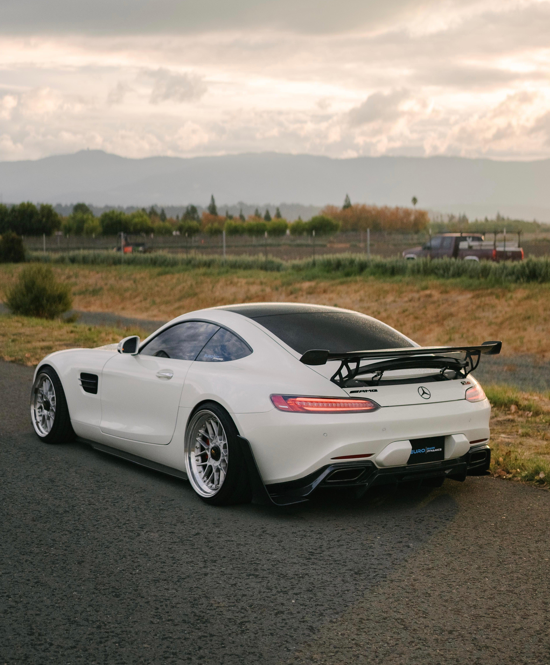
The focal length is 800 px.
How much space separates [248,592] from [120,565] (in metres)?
0.81

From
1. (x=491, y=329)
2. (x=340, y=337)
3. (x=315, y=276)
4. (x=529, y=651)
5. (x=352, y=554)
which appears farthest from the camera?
(x=315, y=276)

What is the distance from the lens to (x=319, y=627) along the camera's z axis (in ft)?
12.1

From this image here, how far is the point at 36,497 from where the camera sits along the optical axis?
5836 millimetres

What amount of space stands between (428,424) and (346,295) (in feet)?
73.6

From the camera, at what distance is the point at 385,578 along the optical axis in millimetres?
4316

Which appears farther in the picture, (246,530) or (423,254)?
(423,254)

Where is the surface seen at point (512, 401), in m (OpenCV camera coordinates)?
(2.98, 0.86, 10.03)

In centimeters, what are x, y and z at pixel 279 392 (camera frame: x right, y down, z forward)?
(3, 40, 530)

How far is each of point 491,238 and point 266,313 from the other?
4700cm

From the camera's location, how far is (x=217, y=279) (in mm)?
34236

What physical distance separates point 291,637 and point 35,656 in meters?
1.12

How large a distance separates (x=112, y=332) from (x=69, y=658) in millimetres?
16116

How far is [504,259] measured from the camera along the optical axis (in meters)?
30.6

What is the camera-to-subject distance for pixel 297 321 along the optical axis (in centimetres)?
618

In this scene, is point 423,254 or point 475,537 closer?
point 475,537

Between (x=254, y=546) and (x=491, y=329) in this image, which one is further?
(x=491, y=329)

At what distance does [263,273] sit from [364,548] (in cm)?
2947

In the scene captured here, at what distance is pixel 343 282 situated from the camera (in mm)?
29281

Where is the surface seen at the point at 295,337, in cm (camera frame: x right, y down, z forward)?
(15, 4, 589)

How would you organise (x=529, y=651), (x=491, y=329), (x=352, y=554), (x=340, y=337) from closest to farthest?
(x=529, y=651), (x=352, y=554), (x=340, y=337), (x=491, y=329)

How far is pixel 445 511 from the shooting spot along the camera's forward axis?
18.2 ft

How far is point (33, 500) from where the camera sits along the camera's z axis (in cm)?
575
